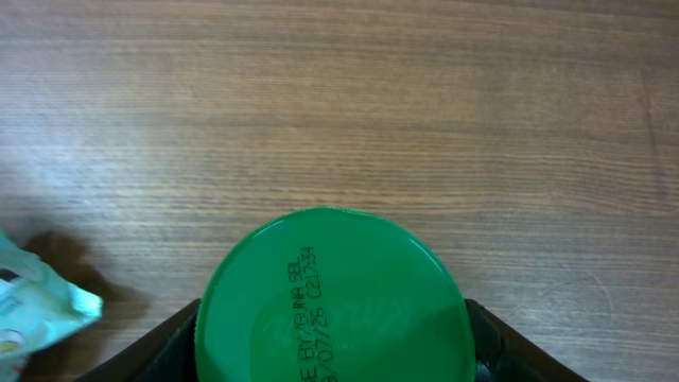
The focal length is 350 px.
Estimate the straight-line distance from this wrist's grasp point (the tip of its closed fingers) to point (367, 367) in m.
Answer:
0.024

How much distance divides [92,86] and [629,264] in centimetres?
33.6

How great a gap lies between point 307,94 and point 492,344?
0.576ft

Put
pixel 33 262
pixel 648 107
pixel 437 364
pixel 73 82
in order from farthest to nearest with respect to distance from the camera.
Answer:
pixel 648 107 > pixel 73 82 > pixel 33 262 > pixel 437 364

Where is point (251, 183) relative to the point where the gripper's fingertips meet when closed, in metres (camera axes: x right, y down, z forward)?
(-0.048, -0.039, 0.102)

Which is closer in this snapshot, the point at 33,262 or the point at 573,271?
the point at 33,262

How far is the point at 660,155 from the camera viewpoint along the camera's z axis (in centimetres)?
22.0

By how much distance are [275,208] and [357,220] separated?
0.116m

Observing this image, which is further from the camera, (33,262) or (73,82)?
(73,82)

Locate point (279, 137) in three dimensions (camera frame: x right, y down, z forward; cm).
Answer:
(-3.4, -3.1, 20.5)

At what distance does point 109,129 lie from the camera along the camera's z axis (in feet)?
0.653

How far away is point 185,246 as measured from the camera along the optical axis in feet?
0.607

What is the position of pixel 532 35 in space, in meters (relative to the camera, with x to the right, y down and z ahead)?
(0.136, -0.108, 0.237)

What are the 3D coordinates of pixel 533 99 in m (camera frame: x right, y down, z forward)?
(0.129, -0.060, 0.224)

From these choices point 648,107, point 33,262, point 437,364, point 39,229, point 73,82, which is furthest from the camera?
point 648,107

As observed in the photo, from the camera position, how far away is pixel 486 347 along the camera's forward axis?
75 millimetres

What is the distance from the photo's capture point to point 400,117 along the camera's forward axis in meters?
0.214

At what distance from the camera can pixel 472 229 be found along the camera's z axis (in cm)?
19.8

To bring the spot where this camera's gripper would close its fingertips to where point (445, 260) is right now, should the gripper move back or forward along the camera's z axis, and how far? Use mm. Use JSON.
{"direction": "forward", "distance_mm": 98}

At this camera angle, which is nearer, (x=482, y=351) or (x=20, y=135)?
(x=482, y=351)

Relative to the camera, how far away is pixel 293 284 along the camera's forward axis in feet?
0.253

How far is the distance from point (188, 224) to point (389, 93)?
0.143 meters

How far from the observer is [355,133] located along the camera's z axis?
20.9 centimetres

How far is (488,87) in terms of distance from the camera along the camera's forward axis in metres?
0.224

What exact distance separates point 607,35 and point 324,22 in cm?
20.1

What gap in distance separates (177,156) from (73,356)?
11.2cm

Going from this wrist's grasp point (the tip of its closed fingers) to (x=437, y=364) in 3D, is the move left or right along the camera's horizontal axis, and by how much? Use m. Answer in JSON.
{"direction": "right", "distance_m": 0.022}
